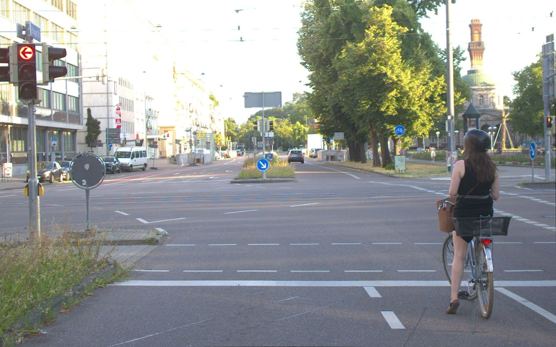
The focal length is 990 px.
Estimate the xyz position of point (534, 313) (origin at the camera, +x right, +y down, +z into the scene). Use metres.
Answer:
(2.53, 1.40, 9.73)

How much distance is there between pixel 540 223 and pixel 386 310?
12.1 meters

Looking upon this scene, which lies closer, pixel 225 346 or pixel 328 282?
pixel 225 346

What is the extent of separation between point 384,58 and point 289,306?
56232 mm

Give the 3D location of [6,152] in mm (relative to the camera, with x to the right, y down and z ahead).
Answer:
(-21061, -1353, 77513)

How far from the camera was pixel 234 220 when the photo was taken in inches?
883

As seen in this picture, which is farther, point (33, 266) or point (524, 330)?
point (33, 266)

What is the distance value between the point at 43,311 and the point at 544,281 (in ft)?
20.9

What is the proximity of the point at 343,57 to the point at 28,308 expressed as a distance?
65.0m

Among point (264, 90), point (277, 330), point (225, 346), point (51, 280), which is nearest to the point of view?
point (225, 346)

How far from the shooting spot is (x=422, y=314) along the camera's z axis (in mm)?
9545

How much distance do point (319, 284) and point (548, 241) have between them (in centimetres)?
728

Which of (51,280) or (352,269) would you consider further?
(352,269)

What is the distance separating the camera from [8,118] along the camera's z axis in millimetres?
75361

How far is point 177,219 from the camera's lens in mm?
22712

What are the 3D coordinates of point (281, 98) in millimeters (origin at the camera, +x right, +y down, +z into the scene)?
(262, -3825, 53133)

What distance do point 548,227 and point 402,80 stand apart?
1729 inches

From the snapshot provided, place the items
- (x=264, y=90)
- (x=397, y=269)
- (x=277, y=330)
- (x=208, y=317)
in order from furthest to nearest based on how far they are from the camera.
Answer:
(x=264, y=90) > (x=397, y=269) > (x=208, y=317) > (x=277, y=330)

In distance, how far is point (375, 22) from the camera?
66389 mm

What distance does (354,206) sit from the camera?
26.7 meters

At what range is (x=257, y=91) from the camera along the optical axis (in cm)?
5301

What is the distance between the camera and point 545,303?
1033cm

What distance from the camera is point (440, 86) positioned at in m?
66.9
